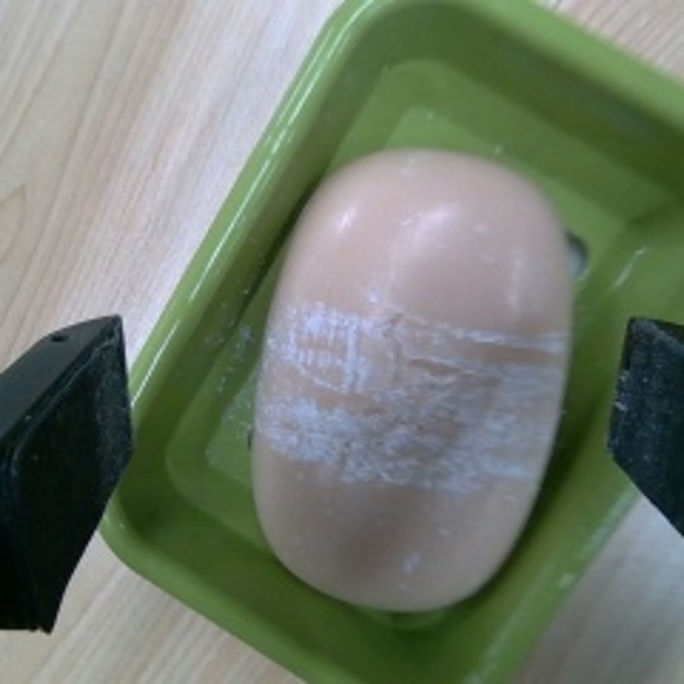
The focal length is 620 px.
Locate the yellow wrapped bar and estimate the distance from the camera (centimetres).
This photo doesn't show any yellow wrapped bar.

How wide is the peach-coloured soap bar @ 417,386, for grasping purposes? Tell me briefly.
My estimate is 5.4 cm.

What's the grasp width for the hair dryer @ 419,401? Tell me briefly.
This photo doesn't show any hair dryer.

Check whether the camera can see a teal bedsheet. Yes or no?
No

